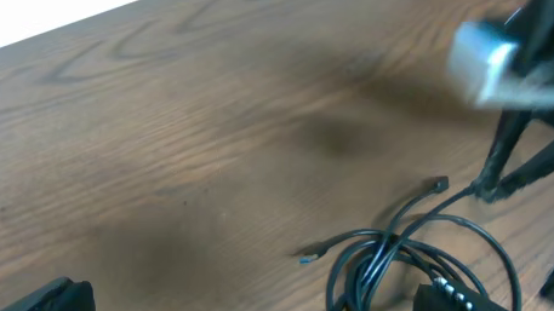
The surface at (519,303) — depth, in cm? 38.8 cm or so.
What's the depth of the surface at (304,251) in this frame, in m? About 0.402 m.
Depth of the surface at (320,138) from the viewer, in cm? The camera is 48.8 cm from the surface at (320,138).
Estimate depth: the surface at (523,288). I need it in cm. The depth is 39.9 cm.
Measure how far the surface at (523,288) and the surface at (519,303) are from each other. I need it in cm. Somewhere around 1.8 cm.
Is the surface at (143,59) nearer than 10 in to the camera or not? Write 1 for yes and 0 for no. 0
